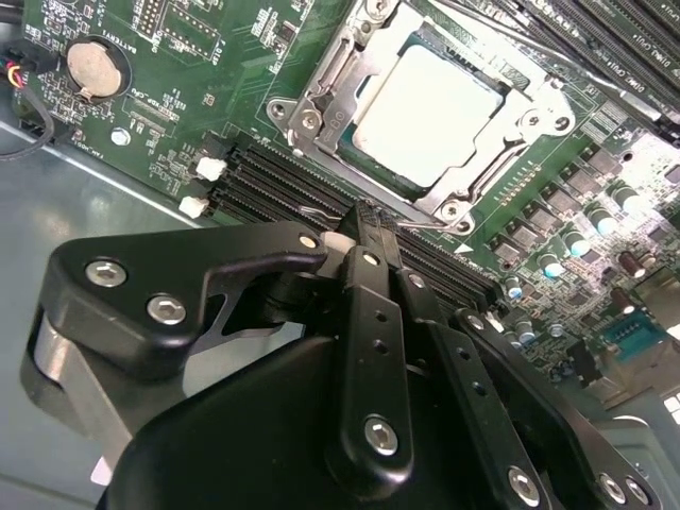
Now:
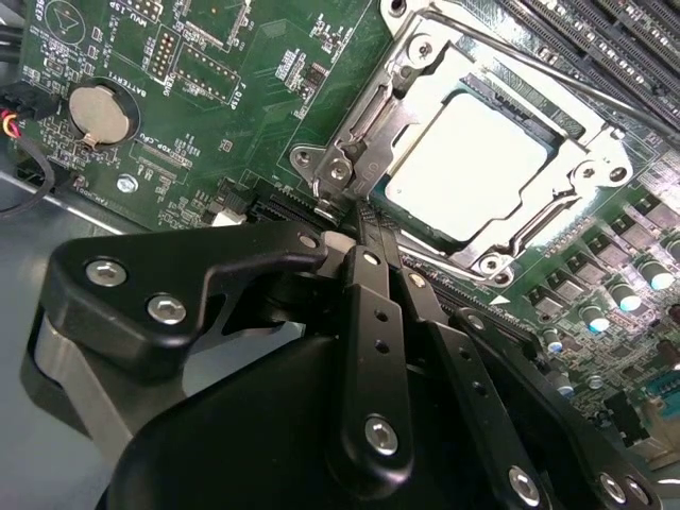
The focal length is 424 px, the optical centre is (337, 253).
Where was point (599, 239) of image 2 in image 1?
[550, 187]
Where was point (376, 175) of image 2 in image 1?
[343, 124]
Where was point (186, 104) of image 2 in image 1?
[172, 60]
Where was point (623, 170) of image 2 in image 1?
[566, 120]
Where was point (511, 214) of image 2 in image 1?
[467, 161]
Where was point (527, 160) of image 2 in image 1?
[478, 109]
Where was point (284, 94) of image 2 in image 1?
[259, 50]
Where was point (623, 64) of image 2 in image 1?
[559, 19]
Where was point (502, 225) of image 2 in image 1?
[459, 173]
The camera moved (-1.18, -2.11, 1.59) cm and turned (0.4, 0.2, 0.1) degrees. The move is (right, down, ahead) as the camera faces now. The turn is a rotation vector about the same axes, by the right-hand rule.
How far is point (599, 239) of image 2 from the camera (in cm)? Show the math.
Same point in image 1: (550, 187)
Lens distortion: small
Without the rotation = (550, 187) rotated by (-0.4, -0.2, -0.1) degrees = (548, 190)
Parallax in x = 548 − 599 = -51 px
Pixels from centre = 548 − 337 = 211 px
Depth = (focal length × move right − pixels from centre × move ahead) ÷ parallax = (424 × (-1.18) − 211 × 1.59) ÷ (-51) = (-500.32 − 335.49) ÷ (-51) = -835.81 ÷ (-51) = 16.4 cm
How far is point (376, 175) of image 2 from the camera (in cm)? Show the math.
Same point in image 1: (343, 124)
Lens distortion: small
Without the rotation = (343, 124) rotated by (-0.4, -0.2, -0.1) degrees = (341, 127)
Parallax in y = 127 − 175 = -48 px
Pixels from centre = 127 − 253 = -126 px
Depth = (focal length × move down − pixels from centre × move ahead) ÷ parallax = (424 × (-2.11) − (-126) × 1.59) ÷ (-48) = (-894.64 − (-200.34)) ÷ (-48) = -694.3 ÷ (-48) = 14.5 cm
